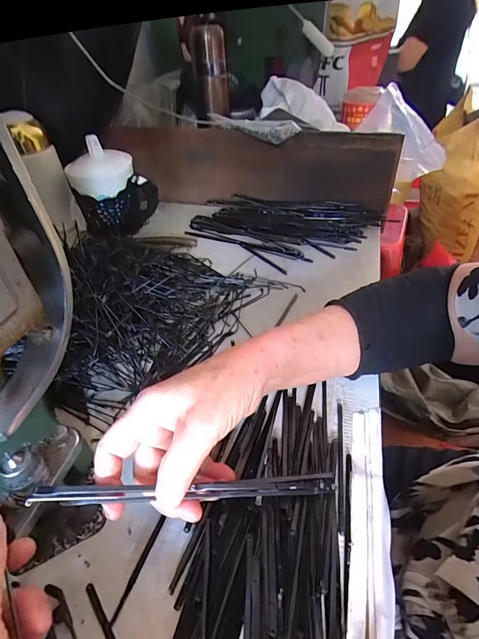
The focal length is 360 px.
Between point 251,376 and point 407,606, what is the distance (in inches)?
8.80

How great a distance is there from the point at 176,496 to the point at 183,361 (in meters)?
0.152

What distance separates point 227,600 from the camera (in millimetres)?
204

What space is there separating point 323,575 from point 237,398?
11.4 cm

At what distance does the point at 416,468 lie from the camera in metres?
0.458

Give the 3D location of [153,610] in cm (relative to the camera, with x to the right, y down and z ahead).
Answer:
(-5.0, 16.8, 20.7)

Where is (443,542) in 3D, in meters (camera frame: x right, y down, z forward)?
(0.171, 0.187, 0.300)

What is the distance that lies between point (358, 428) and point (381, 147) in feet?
1.331

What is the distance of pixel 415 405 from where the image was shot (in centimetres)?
56.7

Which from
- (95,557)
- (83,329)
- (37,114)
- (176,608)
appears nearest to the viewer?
(176,608)

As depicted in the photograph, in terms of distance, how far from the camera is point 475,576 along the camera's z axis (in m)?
0.240

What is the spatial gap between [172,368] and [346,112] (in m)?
0.891

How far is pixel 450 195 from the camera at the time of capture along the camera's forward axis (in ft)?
4.924

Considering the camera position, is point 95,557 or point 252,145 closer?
point 95,557

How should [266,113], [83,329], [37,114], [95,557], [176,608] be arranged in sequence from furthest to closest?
[266,113]
[37,114]
[83,329]
[95,557]
[176,608]

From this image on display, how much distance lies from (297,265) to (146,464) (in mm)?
313

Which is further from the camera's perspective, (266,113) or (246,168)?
(266,113)

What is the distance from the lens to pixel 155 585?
0.708 feet

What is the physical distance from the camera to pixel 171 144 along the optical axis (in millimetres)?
575

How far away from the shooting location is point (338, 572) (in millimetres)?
214

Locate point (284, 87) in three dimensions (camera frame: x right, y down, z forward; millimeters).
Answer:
(85, -435, 671)

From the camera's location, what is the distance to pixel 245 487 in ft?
0.759

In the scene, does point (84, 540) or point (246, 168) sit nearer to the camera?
point (84, 540)
